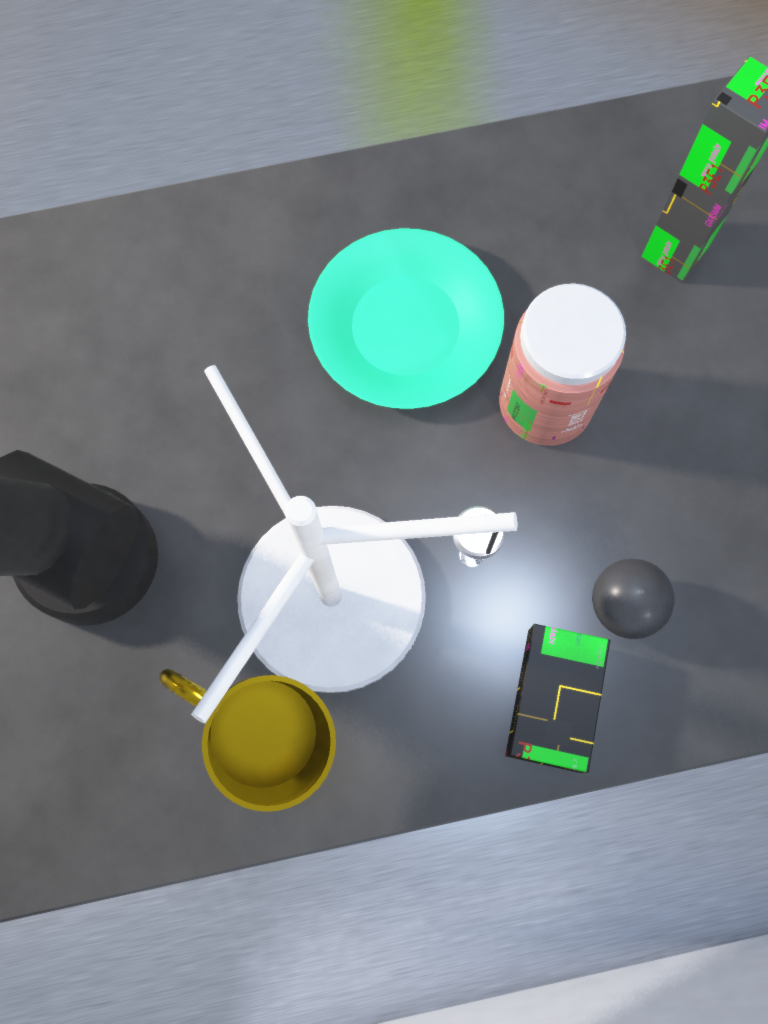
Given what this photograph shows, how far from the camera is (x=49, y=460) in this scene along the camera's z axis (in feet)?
2.60

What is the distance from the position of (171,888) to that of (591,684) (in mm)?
908

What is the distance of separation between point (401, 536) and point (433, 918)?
1.00 metres

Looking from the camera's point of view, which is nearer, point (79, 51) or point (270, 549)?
point (270, 549)

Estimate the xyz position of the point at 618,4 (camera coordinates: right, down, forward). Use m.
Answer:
(0.398, -0.862, 1.754)

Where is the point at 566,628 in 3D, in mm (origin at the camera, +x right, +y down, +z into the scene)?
(133, 85, 753)

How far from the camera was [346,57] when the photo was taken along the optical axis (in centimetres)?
173.4

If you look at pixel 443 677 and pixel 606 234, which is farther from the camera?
pixel 606 234

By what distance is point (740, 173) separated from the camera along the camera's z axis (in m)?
0.68

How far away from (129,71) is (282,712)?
142.5 cm

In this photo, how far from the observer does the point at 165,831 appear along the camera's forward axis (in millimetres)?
721

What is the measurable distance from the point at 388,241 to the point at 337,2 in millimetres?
1155

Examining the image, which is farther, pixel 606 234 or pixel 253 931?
pixel 253 931

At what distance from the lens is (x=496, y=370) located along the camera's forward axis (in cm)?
80.5

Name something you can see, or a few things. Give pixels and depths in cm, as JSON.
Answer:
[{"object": "jar", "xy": [561, 363], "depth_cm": 66.1}, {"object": "mug", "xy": [263, 740], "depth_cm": 65.8}]

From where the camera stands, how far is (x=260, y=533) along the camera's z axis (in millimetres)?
775

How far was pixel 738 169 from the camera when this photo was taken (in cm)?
67.3

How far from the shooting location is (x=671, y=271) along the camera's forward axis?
817 mm
